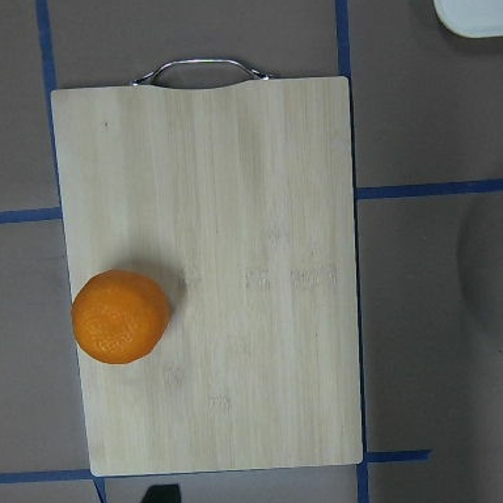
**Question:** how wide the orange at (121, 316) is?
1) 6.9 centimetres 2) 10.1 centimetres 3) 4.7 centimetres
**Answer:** 1

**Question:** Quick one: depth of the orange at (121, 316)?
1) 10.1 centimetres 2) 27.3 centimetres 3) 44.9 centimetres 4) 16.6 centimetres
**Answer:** 3

